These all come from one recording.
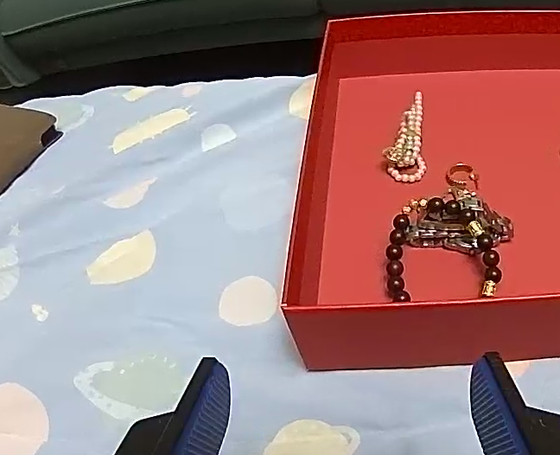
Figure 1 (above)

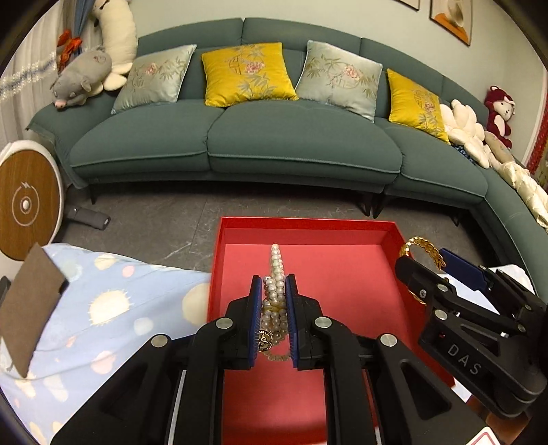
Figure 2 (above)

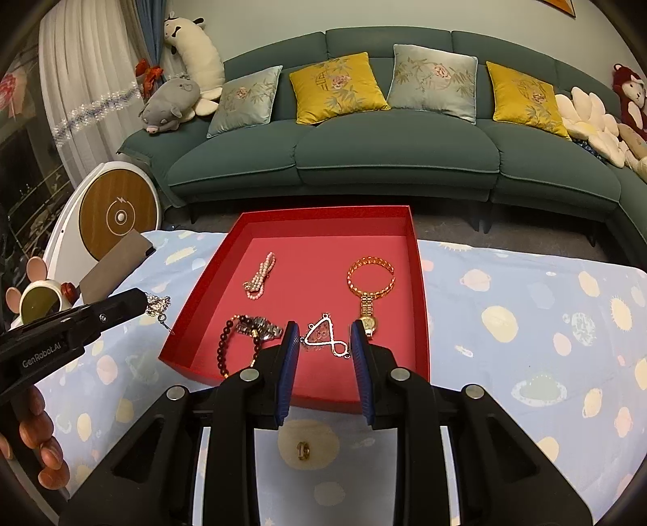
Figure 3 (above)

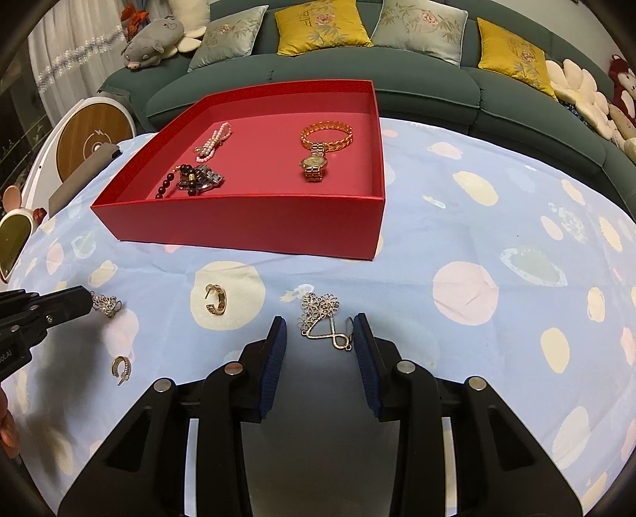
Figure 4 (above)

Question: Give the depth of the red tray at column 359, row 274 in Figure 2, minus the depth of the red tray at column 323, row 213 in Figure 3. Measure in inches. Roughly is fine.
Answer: -3 inches

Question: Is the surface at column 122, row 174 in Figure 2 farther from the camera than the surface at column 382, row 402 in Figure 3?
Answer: yes

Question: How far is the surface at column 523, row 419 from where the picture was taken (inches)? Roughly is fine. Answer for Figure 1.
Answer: around 3 inches

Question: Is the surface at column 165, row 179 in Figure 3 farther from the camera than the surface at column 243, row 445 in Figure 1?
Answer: yes

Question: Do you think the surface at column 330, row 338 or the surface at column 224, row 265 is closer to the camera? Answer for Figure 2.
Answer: the surface at column 330, row 338

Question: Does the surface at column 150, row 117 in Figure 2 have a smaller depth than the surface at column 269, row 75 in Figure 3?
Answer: yes

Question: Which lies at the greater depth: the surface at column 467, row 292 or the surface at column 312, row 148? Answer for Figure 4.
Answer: the surface at column 312, row 148

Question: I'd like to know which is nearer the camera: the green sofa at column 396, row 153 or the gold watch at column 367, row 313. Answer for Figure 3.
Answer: the gold watch

